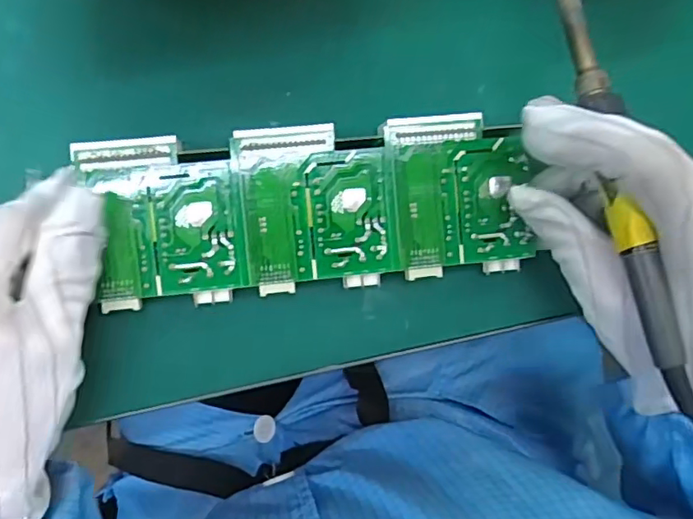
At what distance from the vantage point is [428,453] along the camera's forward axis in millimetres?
313

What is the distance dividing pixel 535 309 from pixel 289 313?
0.409 ft

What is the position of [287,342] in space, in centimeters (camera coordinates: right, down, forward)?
(-2.9, 4.0, 28.5)

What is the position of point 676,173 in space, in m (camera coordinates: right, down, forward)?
(0.122, -0.032, 0.223)

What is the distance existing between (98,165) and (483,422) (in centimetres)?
32.4

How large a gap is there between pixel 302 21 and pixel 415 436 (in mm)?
230

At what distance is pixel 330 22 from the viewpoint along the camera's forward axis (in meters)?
0.29

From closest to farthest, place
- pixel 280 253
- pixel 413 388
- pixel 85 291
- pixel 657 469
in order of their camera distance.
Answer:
pixel 85 291
pixel 280 253
pixel 657 469
pixel 413 388

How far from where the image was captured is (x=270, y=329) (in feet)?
0.92

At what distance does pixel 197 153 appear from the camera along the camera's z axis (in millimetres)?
258

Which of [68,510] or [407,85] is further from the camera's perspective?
[407,85]

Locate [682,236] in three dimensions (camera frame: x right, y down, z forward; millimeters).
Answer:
(127, -9, 228)

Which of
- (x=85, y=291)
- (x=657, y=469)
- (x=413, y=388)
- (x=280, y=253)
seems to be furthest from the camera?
(x=413, y=388)

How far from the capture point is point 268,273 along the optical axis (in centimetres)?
26.7

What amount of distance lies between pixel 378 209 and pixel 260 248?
58 mm

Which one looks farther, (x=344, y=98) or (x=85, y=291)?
(x=344, y=98)

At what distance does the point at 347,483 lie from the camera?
0.992 ft

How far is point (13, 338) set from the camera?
0.20 meters

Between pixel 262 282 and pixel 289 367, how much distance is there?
50 mm

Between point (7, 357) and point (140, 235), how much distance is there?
76 millimetres

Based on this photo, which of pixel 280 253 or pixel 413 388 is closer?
pixel 280 253

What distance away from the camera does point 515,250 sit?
0.937ft

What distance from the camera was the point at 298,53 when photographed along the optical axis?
28.4cm
